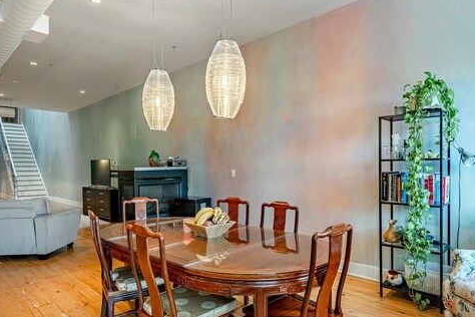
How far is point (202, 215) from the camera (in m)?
2.479
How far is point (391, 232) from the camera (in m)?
3.062
